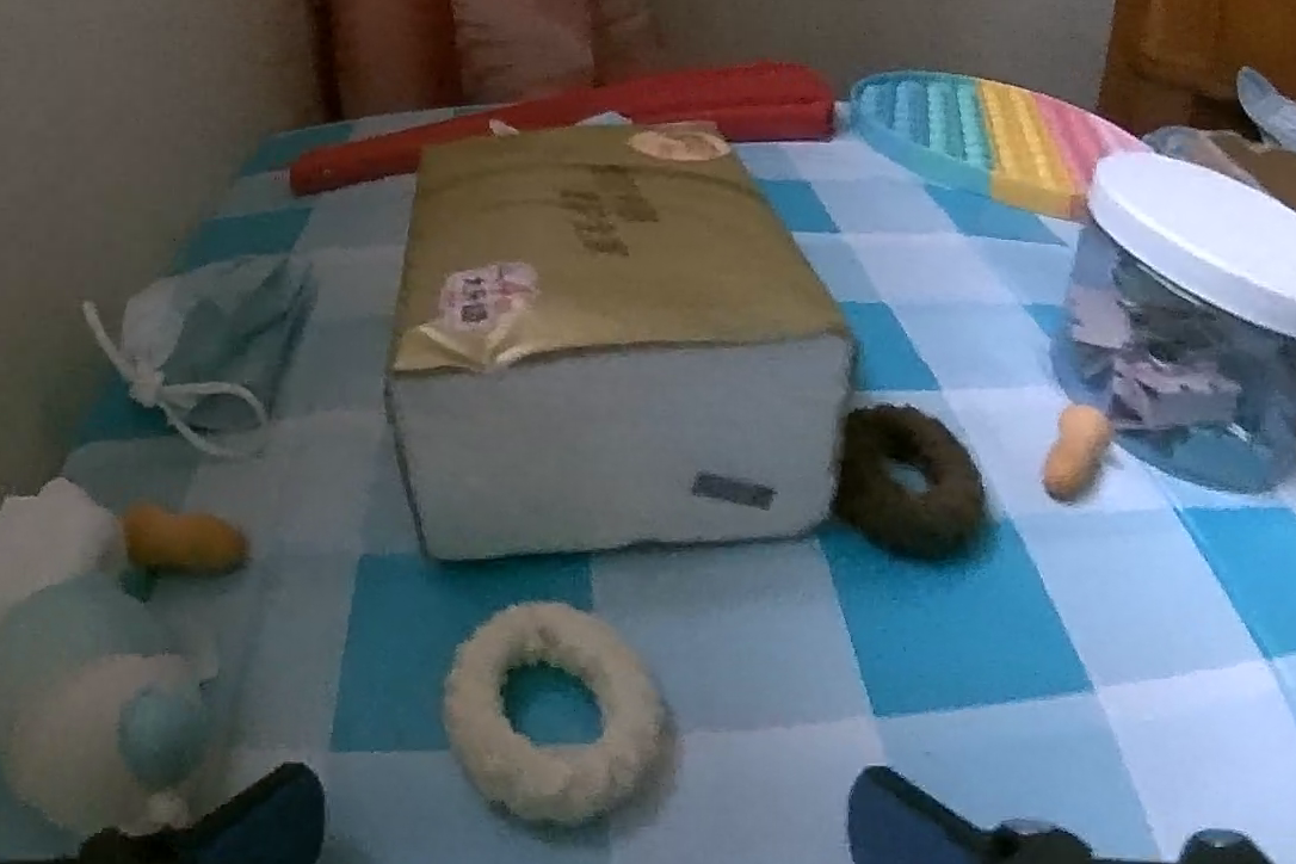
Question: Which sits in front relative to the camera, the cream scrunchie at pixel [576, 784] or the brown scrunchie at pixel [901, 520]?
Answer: the cream scrunchie

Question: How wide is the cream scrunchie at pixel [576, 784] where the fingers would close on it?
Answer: 39 mm

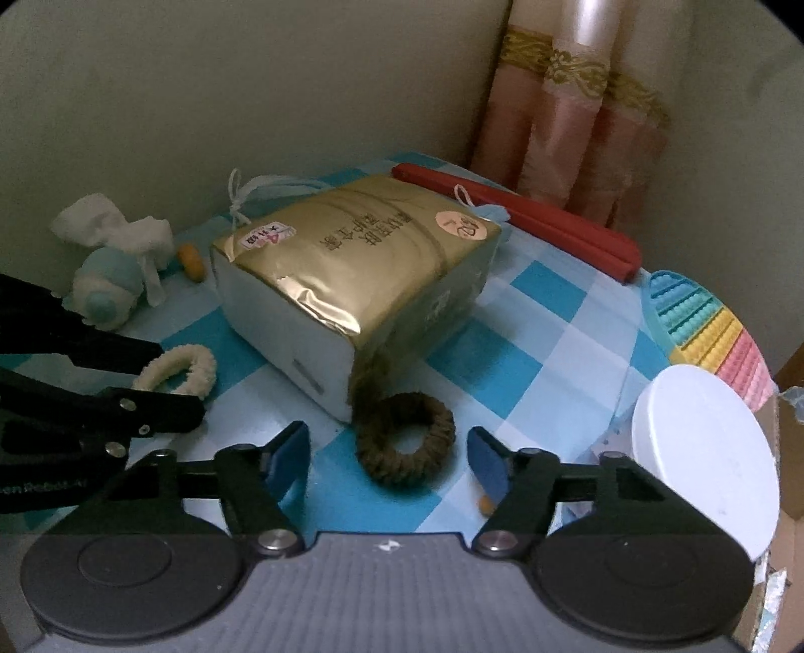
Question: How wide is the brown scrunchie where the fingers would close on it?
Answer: 42 mm

